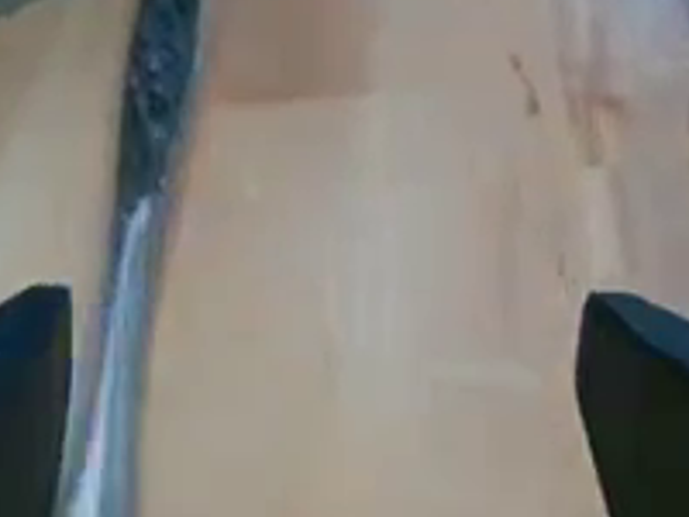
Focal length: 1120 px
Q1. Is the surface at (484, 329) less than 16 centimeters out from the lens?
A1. No.

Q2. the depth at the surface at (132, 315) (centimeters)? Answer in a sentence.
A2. Relative to the camera, the surface at (132, 315) sits at a depth of 24.3 centimeters.

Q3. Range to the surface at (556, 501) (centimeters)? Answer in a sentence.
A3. The z-distance from the camera to the surface at (556, 501) is 20.0 centimeters.

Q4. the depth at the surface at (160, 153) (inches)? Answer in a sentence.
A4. The surface at (160, 153) has a depth from the camera of 11.0 inches.

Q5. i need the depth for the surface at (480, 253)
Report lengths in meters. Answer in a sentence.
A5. The distance between the lens and the surface at (480, 253) is 0.242 meters.

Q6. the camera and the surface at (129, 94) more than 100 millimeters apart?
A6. Yes.

